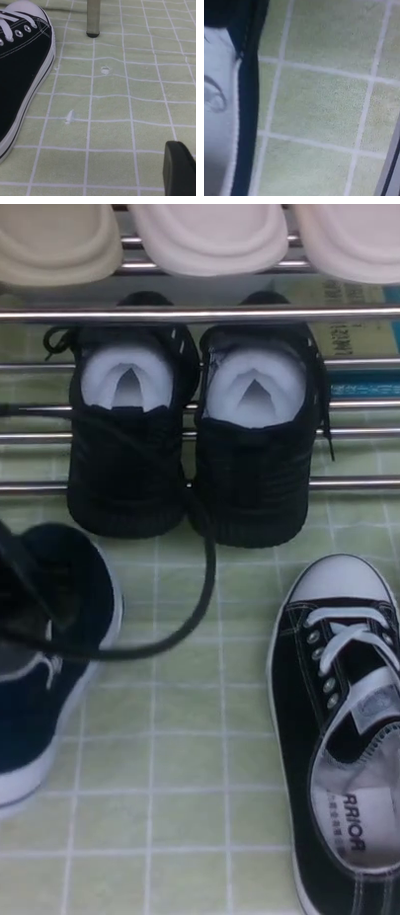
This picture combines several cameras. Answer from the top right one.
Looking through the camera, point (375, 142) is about 26 cm away.
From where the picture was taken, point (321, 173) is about 26 cm away.
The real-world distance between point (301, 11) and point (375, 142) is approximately 8 cm.
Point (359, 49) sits 25 cm from the camera.
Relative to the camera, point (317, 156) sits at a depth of 26 cm.
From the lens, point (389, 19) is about 24 cm away.
